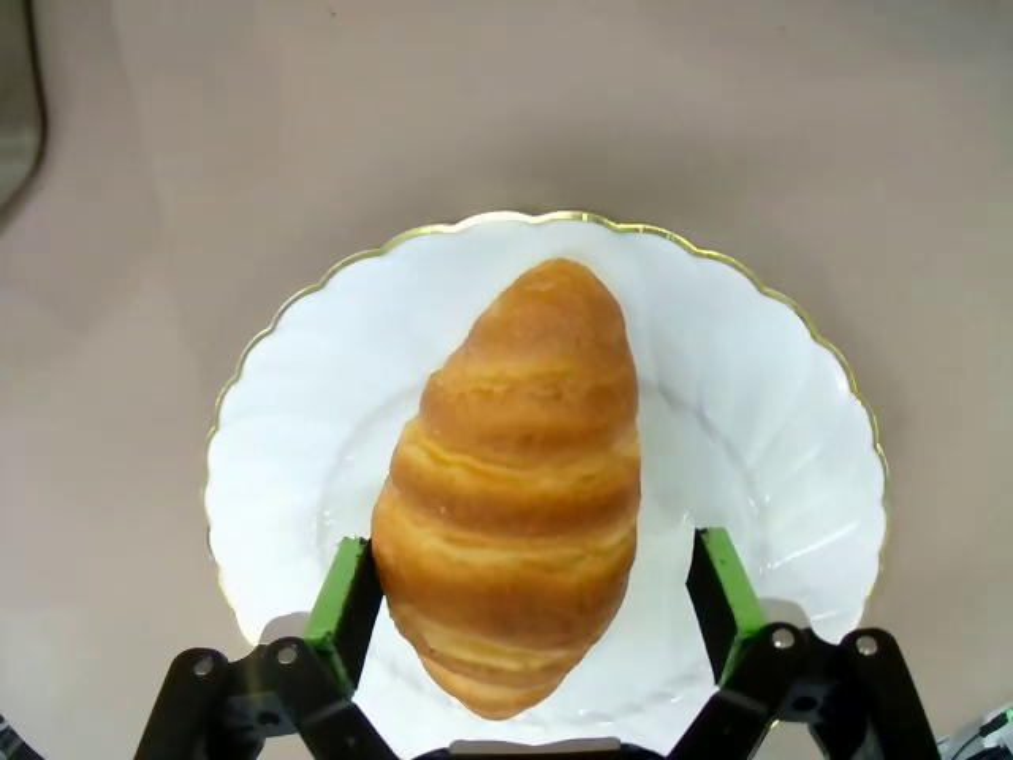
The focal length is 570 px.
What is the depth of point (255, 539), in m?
0.174
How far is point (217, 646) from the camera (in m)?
0.214
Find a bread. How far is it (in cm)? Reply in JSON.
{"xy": [516, 475], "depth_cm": 11.9}
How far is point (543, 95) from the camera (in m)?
0.133
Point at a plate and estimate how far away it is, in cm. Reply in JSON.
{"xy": [760, 426], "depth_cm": 14.3}
